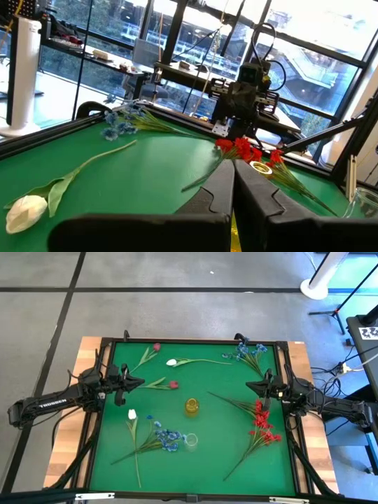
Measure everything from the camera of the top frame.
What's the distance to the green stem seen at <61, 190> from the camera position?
about 33.6 centimeters

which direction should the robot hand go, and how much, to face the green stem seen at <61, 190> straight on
23.5 centimeters to the left and 14.7 centimeters down

